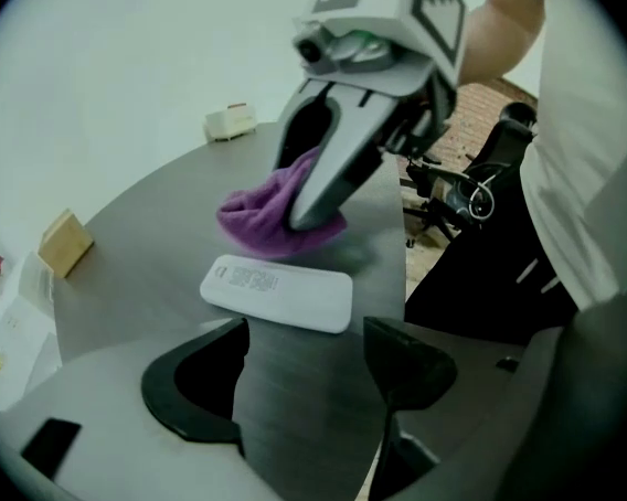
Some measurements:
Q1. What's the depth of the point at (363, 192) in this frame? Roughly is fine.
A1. 27 centimeters

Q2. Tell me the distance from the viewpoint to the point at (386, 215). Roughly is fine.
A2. 23 centimeters

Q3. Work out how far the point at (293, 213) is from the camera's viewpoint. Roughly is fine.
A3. 12 centimeters

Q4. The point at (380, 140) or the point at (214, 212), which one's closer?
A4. the point at (380, 140)

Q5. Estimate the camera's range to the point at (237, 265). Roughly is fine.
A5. 15 centimeters

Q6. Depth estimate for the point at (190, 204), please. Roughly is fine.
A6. 26 centimeters

